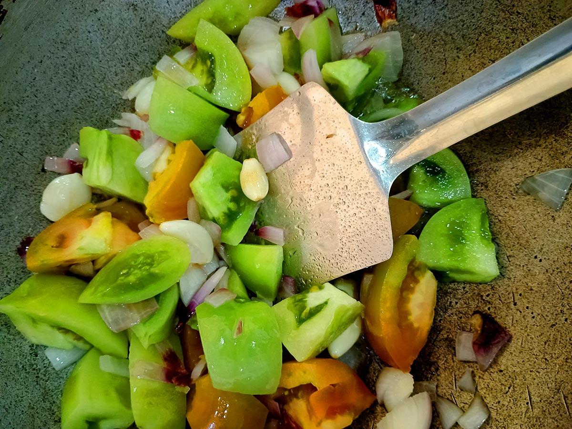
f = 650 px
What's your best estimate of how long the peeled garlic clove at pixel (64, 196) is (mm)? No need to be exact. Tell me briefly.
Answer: Physically, the peeled garlic clove at pixel (64, 196) is about 23mm in length.
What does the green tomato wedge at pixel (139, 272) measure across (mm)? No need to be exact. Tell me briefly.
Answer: Side to side, the width of the green tomato wedge at pixel (139, 272) is about 22mm.
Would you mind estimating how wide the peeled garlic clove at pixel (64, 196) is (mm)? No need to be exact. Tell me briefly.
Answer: The real-world width of the peeled garlic clove at pixel (64, 196) is close to 16mm.
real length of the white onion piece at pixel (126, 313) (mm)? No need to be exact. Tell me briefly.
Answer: The object referred to as the white onion piece at pixel (126, 313) is roughly 24mm long.
